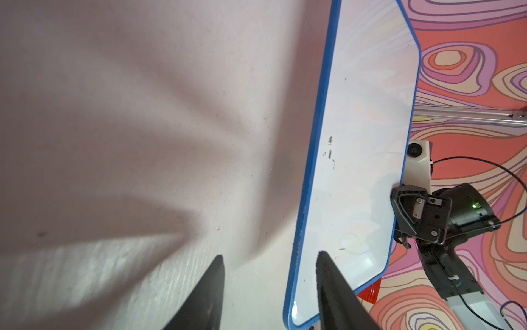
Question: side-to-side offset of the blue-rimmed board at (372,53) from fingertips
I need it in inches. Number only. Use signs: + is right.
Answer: 3.6

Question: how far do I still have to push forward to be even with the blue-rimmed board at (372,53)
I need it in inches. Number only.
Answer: 4.7

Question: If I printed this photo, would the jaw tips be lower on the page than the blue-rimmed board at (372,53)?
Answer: yes

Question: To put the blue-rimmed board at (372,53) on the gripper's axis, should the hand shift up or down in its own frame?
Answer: up

